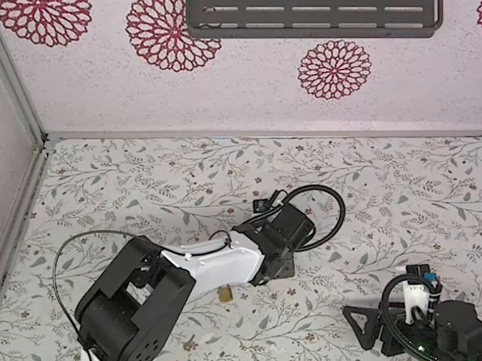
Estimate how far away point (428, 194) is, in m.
1.127
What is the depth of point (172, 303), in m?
0.523
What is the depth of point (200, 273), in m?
0.577
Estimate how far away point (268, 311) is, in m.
0.943
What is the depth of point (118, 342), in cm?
52.0
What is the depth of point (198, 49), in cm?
109.7
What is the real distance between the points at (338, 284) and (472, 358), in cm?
33.5
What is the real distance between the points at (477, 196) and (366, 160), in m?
0.260
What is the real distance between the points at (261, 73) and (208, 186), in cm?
29.1
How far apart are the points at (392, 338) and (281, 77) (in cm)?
65.0
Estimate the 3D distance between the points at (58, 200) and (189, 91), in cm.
39.3
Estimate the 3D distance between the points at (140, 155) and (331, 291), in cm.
56.1
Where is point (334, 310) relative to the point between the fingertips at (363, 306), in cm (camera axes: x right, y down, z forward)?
-3.6, 2.8, 7.9
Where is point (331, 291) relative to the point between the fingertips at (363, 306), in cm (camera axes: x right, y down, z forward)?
-4.0, -0.3, 10.0
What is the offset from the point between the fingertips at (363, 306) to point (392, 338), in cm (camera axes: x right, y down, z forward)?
2.2, 2.3, -10.4
